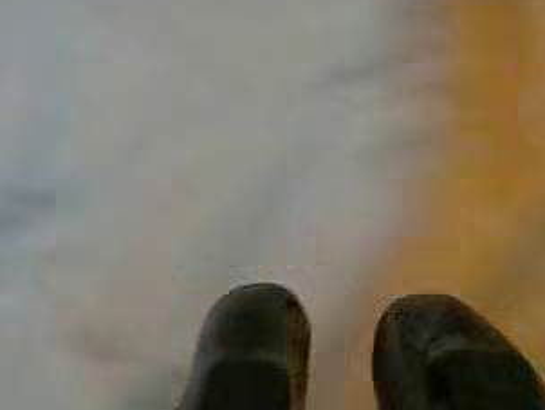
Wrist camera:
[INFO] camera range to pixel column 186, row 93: 23 centimeters.
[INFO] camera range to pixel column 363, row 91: 23 centimeters.
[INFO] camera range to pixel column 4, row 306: 18 centimeters.
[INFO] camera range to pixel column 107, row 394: 17 centimeters.
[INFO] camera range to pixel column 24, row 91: 22 centimeters.
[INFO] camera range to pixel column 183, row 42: 24 centimeters.
